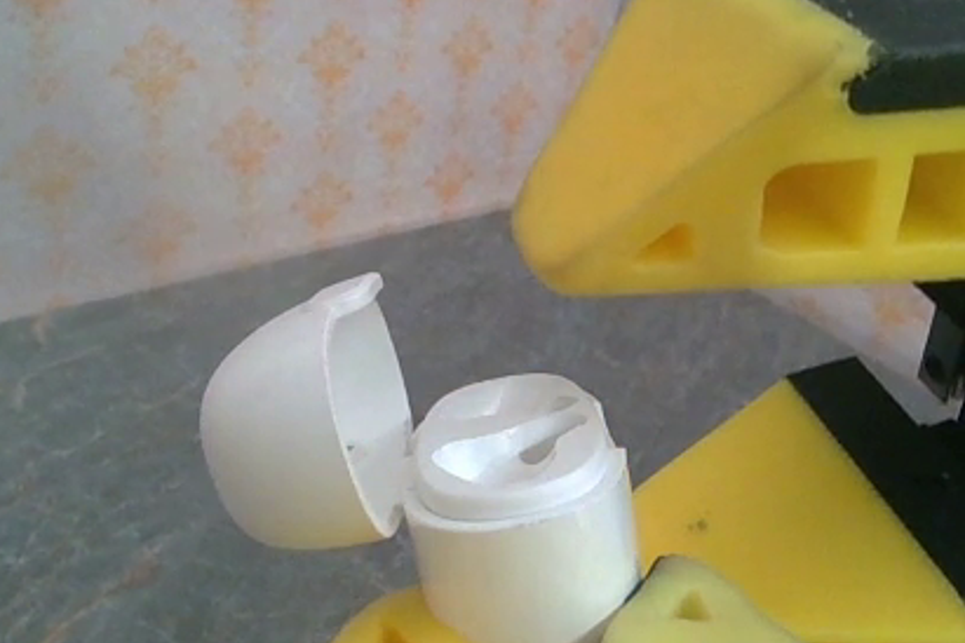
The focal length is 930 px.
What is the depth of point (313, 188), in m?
0.76
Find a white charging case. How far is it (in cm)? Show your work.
Location: (520, 536)
Opposite edges: (256, 332), (606, 616)
Apparent size = √((606 − 256)² + (616 − 332)²) = 451 px
Actual size ≈ 3.8 cm
Depth = focal length × actual size / apparent size = 930 × 3.8 / 451 = 7.8 cm
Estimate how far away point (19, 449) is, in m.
0.51
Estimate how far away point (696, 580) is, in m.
0.08
